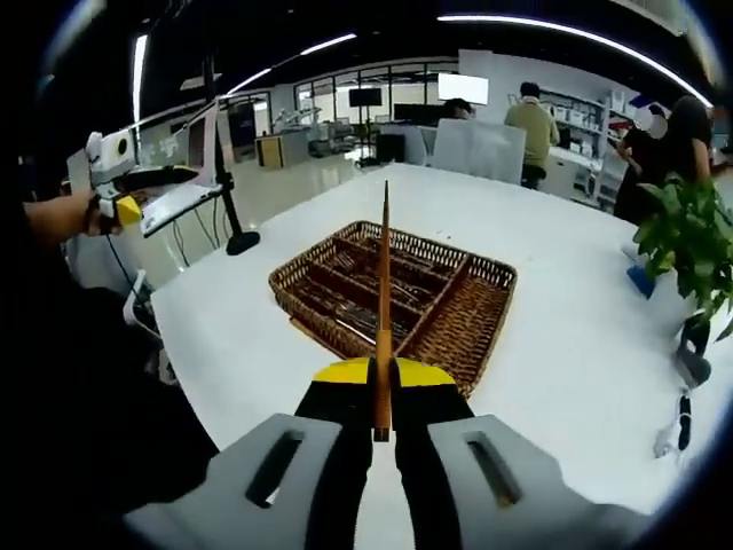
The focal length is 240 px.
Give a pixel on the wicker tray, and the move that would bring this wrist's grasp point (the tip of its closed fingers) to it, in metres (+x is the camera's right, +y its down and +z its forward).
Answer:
(475,316), offset (0.138, 0.040, 0.217)

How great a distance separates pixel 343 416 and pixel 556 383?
0.325 m

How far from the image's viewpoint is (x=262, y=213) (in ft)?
9.364

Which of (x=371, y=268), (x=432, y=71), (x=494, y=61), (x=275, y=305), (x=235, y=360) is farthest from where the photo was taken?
(x=432, y=71)

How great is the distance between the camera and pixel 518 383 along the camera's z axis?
0.244 meters

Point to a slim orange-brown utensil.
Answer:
(381, 299)

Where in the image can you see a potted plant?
(687,241)

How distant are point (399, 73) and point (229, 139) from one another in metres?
4.603

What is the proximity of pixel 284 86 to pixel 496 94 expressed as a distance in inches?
214.76

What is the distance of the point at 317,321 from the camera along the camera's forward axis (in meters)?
0.313

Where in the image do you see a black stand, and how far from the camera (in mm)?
[228, 196], 715 mm

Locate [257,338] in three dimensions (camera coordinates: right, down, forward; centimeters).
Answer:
(-19.4, 13.3, 33.3)

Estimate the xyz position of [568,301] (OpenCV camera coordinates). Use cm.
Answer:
(35.2, 8.8, 34.3)

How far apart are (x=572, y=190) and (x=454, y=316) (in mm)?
2785

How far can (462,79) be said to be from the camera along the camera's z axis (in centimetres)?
224.8

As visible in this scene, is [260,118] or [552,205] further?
[260,118]

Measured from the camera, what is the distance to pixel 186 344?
307 mm

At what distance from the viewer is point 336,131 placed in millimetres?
5281

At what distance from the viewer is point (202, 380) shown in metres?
0.254

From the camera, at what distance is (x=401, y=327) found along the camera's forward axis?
13.30 inches

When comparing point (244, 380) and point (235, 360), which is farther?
point (235, 360)
